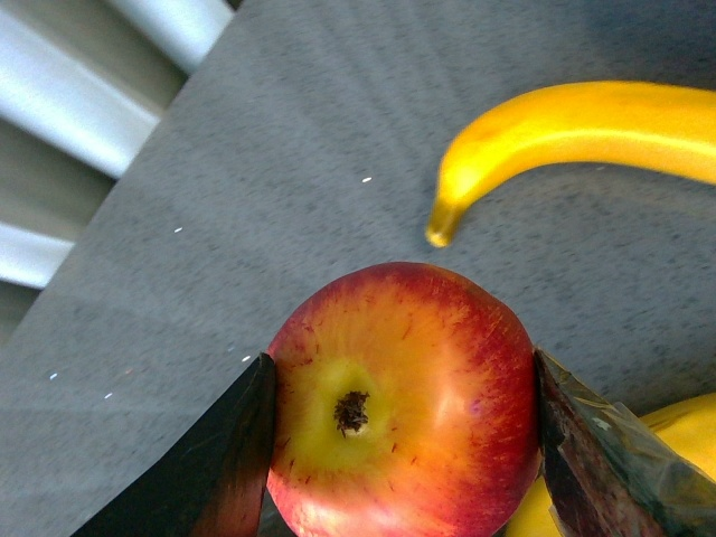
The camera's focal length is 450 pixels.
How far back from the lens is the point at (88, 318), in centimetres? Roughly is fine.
Estimated at 38 centimetres.
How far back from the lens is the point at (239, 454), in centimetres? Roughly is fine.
Estimated at 7 centimetres.
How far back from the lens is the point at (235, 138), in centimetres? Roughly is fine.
Estimated at 38 centimetres.
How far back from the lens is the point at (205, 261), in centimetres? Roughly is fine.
Estimated at 35 centimetres.
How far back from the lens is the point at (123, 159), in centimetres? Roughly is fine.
Estimated at 43 centimetres.
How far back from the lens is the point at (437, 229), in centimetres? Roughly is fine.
Estimated at 26 centimetres.
